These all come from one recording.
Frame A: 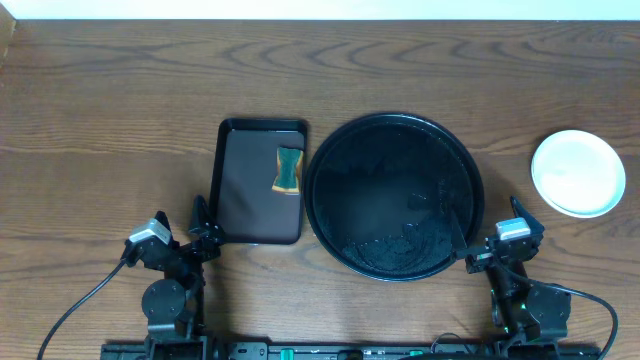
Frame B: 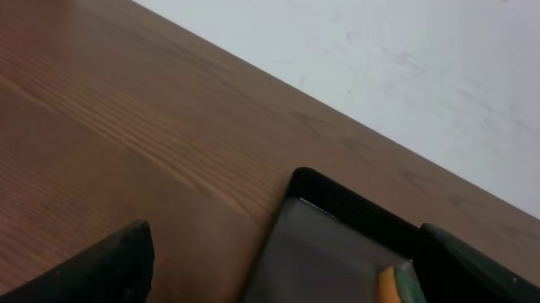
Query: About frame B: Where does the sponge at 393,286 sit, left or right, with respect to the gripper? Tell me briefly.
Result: Hmm, right.
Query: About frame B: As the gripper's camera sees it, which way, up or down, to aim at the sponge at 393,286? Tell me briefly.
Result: Looks like down.
